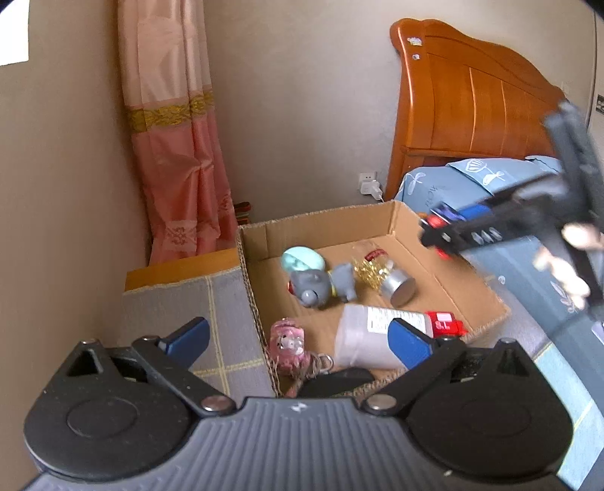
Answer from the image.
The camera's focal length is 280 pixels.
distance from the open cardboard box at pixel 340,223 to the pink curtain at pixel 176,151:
442 mm
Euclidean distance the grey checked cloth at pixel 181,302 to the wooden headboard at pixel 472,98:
1249 mm
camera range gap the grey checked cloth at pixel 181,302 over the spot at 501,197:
106 mm
